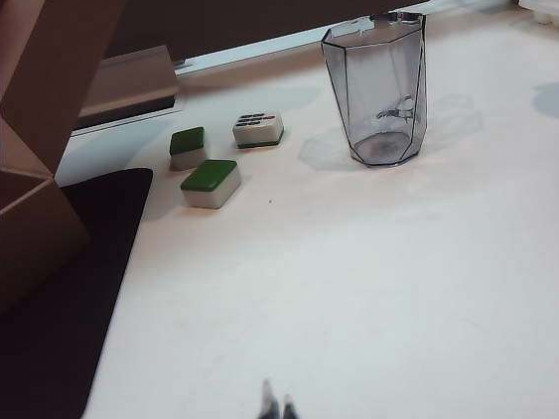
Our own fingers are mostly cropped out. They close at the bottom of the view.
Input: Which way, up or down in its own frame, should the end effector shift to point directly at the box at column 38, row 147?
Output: down
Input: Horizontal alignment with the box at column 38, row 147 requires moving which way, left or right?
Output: left
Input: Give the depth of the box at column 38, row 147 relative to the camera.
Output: 31.8 cm
